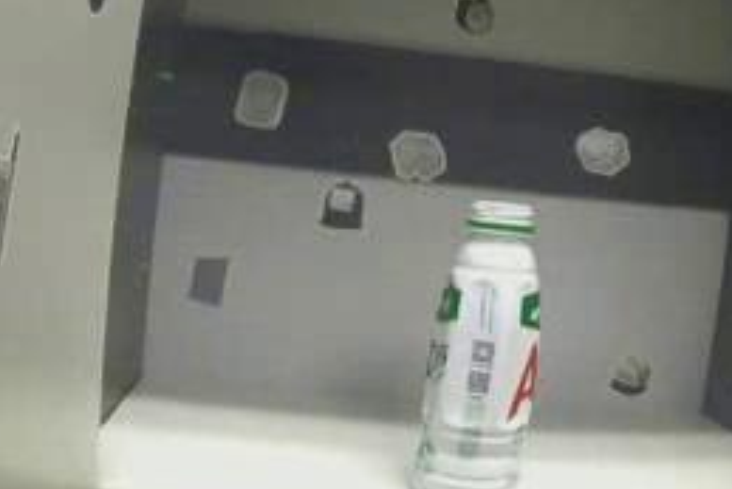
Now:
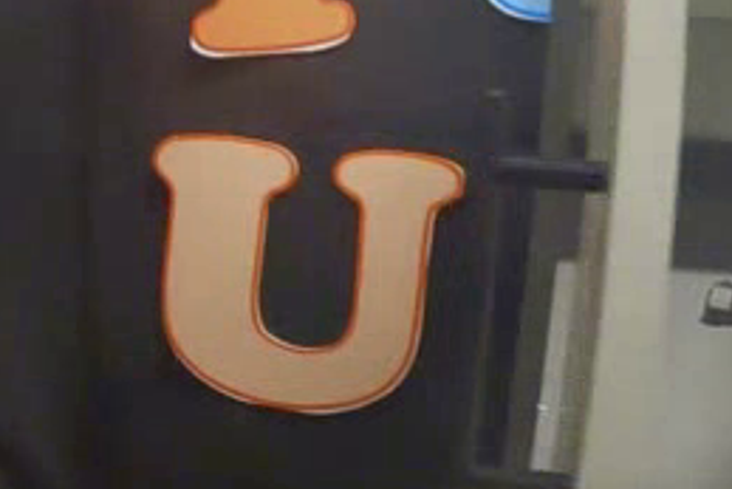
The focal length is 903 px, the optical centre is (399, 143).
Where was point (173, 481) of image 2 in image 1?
out of view
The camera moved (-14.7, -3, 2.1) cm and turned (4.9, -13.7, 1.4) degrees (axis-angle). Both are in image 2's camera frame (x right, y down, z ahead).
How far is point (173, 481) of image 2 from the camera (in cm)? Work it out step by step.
Same point in image 1: out of view, so can't triangulate
Estimated depth ≈ 93.1 cm
